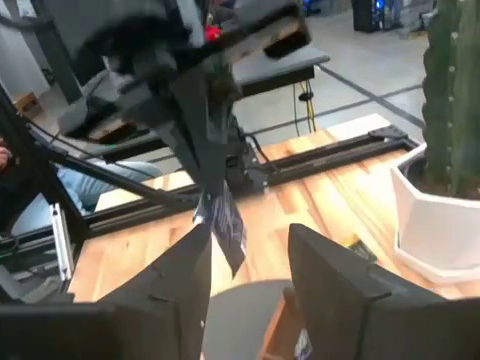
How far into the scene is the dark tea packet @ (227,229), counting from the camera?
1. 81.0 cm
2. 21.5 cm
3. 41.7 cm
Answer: 2. 21.5 cm
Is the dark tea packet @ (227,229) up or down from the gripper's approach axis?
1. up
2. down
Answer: 2. down
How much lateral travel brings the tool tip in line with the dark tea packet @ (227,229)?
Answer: 0.7 cm to the left
